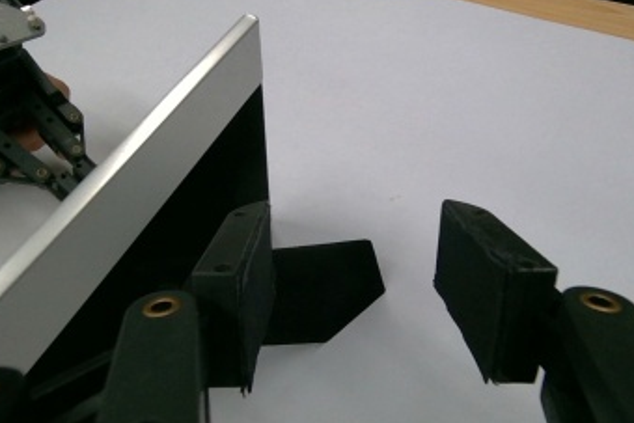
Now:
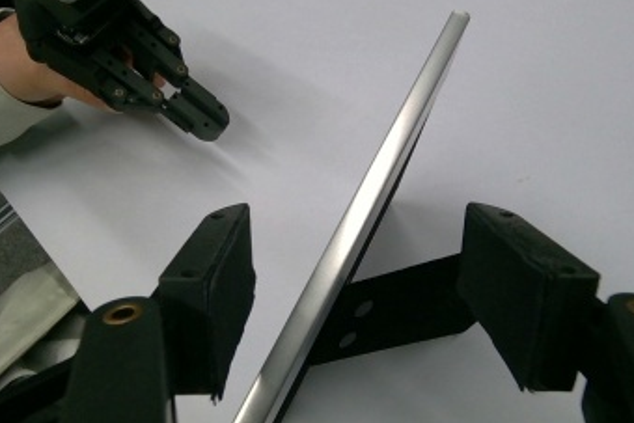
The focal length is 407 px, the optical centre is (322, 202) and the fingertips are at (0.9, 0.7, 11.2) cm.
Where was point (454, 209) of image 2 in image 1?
[329, 226]
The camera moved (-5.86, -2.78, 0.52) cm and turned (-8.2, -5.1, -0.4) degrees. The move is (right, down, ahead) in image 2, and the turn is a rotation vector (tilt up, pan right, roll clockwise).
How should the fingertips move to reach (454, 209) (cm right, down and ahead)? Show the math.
Same point in image 1: (329, 226)
Lens distortion: small
Corrected for the turn = (329, 226) rotated by (8.2, 5.1, 0.4) degrees = (366, 168)
Disparity in x = 366 - 454 = -88 px
Pixels from centre = 366 - 322 = 44 px
Depth = (focal length * move right - pixels from centre * move ahead) / disparity = (407 * (-5.86) - 44 * 0.52) / (-88) = (-2385.02 - 22.88) / (-88) = -2407.9 / (-88) = 27.4 cm
Right of the camera = (x - centre x) * depth / focal length = (454 - 322) * 27.4 / 407 = 8.9 cm
Down from the camera = (y - centre y) * depth / focal length = (209 - 202) * 27.4 / 407 = 0.5 cm
Offset = (right, down, depth) - fingertips = (8.9, 0.5, 27.4) - (0.9, 0.7, 11.2) = (8.0, -0.2, 16.2) cm
If I closed now, would that point be between the fingertips? no
